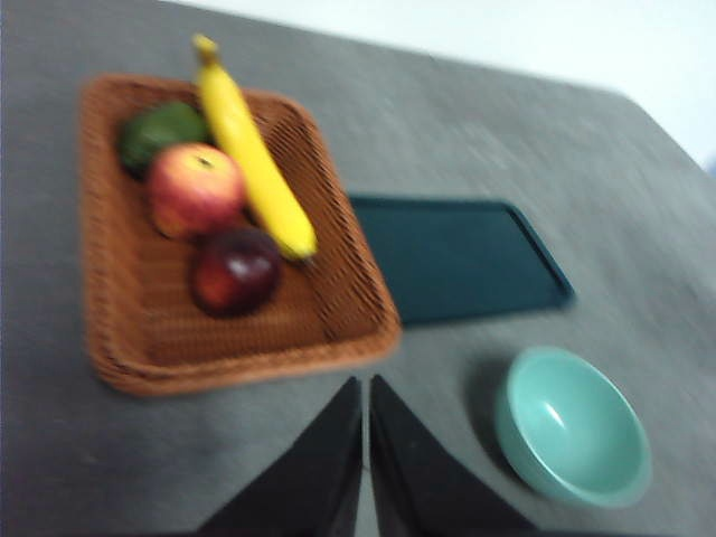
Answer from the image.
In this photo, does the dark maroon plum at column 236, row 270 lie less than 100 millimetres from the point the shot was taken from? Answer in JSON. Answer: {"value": false}
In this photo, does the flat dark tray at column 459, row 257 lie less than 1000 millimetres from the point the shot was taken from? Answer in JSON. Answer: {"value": true}
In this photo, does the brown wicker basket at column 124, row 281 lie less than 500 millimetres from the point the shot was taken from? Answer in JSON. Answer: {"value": true}
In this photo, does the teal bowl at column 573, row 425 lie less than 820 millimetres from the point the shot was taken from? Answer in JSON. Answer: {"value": true}
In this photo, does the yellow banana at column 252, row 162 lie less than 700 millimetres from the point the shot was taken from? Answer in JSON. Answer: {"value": true}
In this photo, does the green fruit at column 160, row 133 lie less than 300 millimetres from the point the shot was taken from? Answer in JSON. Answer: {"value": false}
